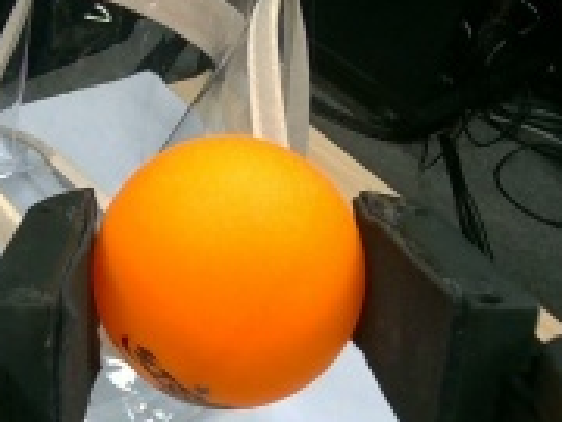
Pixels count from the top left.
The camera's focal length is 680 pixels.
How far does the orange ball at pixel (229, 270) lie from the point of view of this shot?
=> About 7.3 cm
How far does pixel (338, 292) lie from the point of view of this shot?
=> About 8.1 cm
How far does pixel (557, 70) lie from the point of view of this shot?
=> About 191.3 cm
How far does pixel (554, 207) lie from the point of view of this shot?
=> About 164.2 cm
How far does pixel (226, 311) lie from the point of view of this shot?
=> About 7.3 cm
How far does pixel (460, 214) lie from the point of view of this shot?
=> About 155.2 cm
